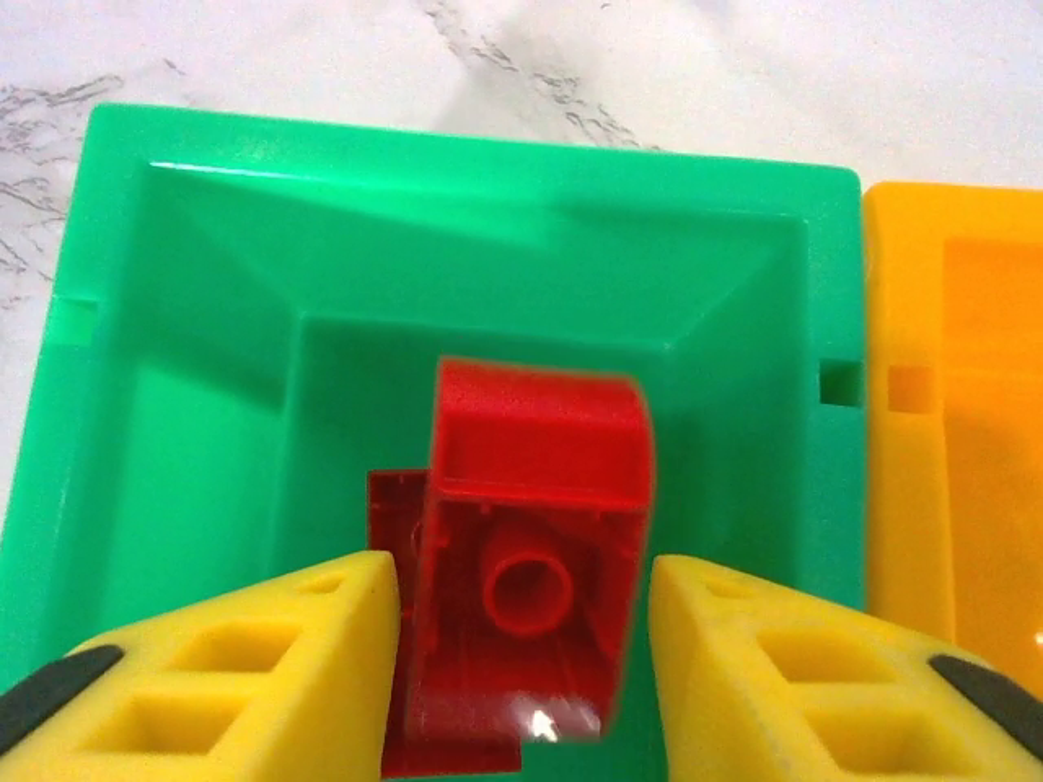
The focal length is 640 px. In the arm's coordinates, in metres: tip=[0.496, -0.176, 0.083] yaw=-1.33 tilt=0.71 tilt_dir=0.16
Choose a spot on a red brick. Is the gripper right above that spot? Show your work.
Red brick: at (538, 489)
Going straight down, the gripper lands at: (525, 587)
Gap right in the picture ≈ -0.001 m
Gap up in the picture ≈ 0.014 m
Picture right, in the arm's axes = (cos(yaw), sin(yaw)) = (cos(-1.33), sin(-1.33)) = (0.238, -0.971)
Picture up, in the arm's axes = (-sin(yaw), cos(yaw)) = (0.971, 0.238)
Move = gap right · picture right + gap up · picture up = -0.001 · (0.238, -0.971) + 0.014 · (0.971, 0.238) = (0.013, 0.004) m
New position = tip + move = (0.496, -0.176) + (0.013, 0.004) = (0.509, -0.172) m
Length of the move = √(0.013² + 0.004²) = 0.014 m
Lined up (within 0.02 m)? 0.014 < 0.02, so yes
